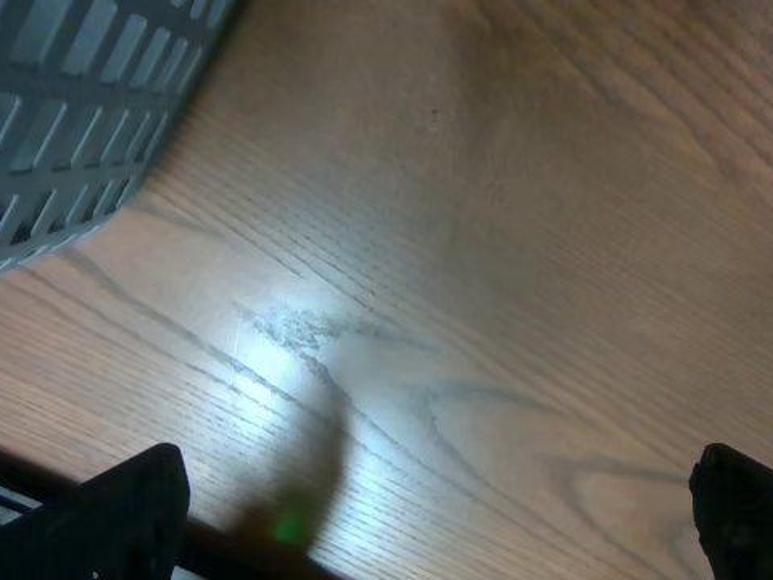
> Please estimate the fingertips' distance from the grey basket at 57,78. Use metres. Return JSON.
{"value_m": 0.165}
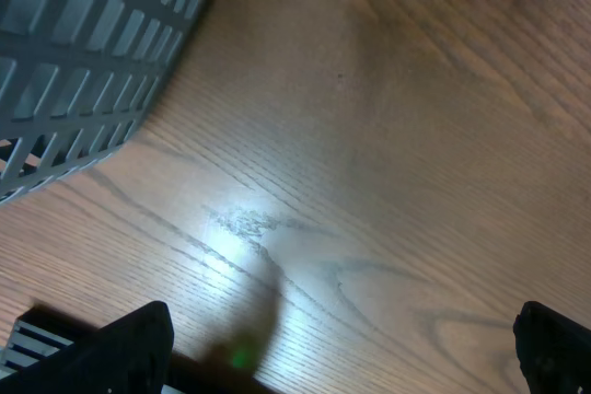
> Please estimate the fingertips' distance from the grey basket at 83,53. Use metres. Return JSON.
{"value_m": 0.165}
